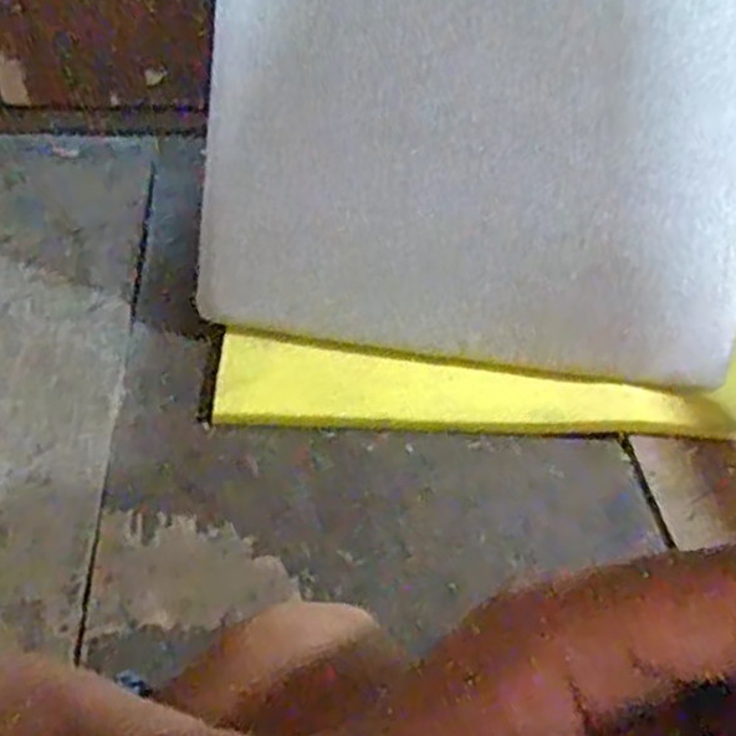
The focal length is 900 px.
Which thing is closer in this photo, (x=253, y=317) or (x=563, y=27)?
(x=563, y=27)

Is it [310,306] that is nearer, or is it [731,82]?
[731,82]

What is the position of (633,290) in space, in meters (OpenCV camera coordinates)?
(0.341, -0.103, 1.157)

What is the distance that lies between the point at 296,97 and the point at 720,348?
2.075 ft

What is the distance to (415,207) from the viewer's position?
117.8 centimetres

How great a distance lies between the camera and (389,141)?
3.786ft

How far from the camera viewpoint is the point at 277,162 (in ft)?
3.820

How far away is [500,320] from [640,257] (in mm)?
194

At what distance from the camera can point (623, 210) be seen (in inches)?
44.72

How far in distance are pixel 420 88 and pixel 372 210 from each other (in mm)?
167

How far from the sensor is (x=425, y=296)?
1.219 m

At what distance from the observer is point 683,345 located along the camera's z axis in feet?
3.869

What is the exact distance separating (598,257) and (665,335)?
136 mm

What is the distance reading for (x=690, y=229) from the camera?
1129 mm

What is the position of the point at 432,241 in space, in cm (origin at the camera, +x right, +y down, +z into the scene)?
(8.5, -17.0, 119.1)

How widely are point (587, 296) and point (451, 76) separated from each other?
329 mm

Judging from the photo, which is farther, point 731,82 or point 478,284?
point 478,284

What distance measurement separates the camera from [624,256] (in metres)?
1.146

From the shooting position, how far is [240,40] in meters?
1.129

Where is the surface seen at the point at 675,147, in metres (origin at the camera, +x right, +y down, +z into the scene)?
(0.380, -0.275, 1.106)

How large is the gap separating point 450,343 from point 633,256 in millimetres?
259
